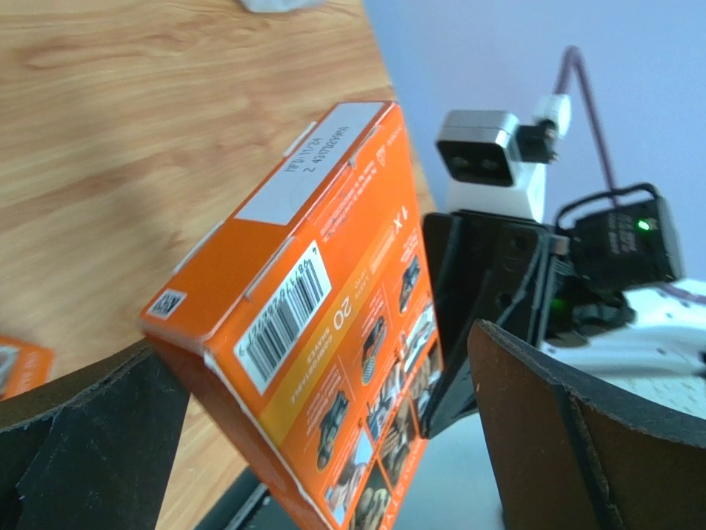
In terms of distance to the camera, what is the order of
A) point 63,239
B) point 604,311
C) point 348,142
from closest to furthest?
1. point 348,142
2. point 63,239
3. point 604,311

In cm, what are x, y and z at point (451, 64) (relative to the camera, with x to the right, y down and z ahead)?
(15.4, -31.5, 76.1)

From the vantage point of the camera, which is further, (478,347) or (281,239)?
(478,347)

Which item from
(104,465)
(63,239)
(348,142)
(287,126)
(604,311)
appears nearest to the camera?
(104,465)

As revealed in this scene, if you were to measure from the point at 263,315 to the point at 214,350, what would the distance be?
1.6cm

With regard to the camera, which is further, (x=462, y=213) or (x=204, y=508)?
(x=204, y=508)

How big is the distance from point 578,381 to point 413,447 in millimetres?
150

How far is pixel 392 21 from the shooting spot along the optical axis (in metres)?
0.77

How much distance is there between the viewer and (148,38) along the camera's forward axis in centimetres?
40.8

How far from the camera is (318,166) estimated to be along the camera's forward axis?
0.433 feet

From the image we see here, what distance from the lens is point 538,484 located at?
9.9 cm

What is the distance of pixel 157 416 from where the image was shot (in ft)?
0.37

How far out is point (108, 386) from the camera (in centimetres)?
8.9

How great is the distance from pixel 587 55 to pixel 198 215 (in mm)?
585

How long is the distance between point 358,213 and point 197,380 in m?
0.06

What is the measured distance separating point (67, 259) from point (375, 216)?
0.27m

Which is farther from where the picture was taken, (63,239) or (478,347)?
(63,239)

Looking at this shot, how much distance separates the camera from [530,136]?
0.844 ft

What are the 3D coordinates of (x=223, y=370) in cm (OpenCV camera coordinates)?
(-2.7, 2.2, 10.0)

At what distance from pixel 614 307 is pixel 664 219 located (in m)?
0.09

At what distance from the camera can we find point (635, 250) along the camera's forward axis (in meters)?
0.30

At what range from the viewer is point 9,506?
0.06 metres

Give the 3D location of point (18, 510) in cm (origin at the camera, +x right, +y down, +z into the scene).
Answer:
(-4.6, 3.4, 6.4)
